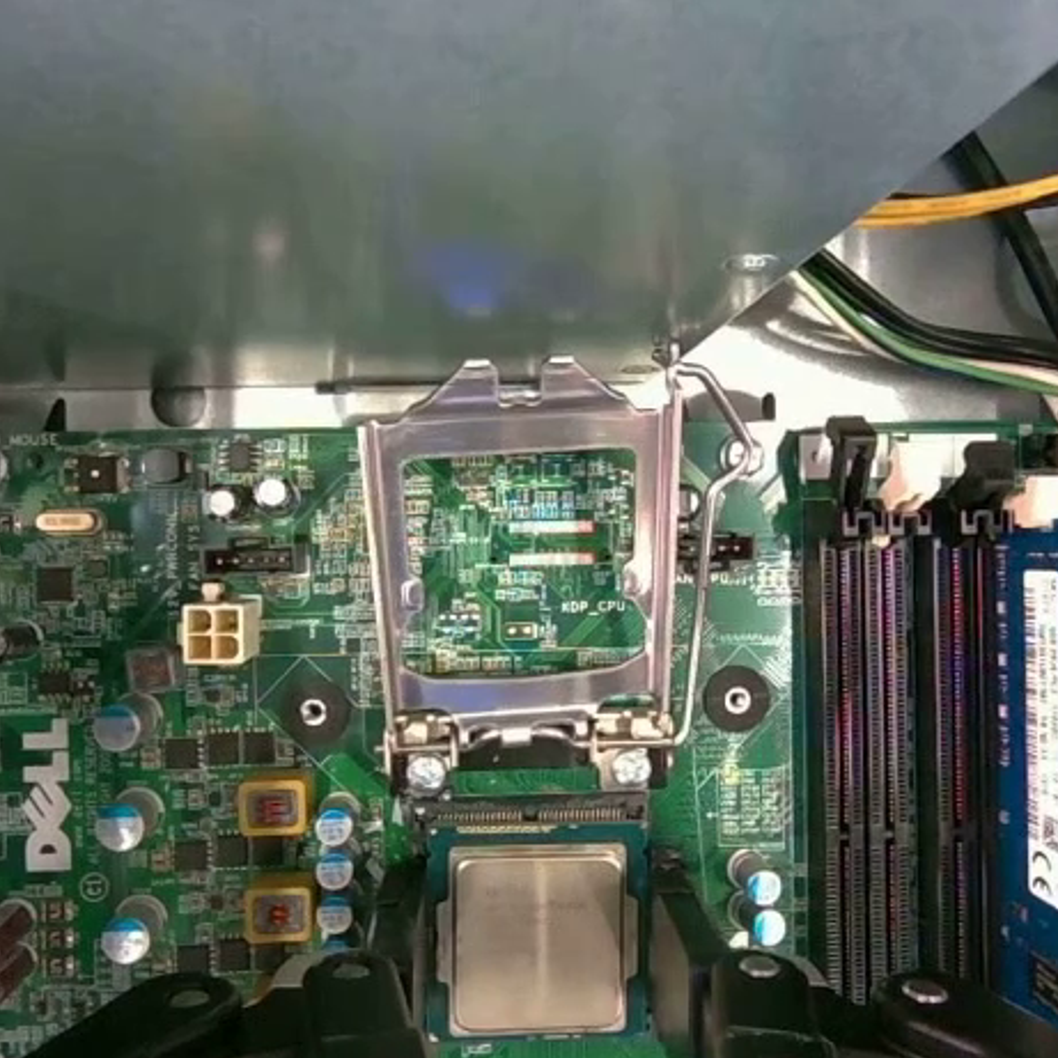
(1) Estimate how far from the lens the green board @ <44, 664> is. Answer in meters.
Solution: That's 0.156 m.
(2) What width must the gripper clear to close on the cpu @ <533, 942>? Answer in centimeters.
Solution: I'd estimate 2.8 cm.
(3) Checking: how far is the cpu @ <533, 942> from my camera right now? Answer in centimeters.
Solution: 15.1 cm.
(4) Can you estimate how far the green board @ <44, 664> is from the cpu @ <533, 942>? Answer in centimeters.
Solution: Looks like 9.6 cm.
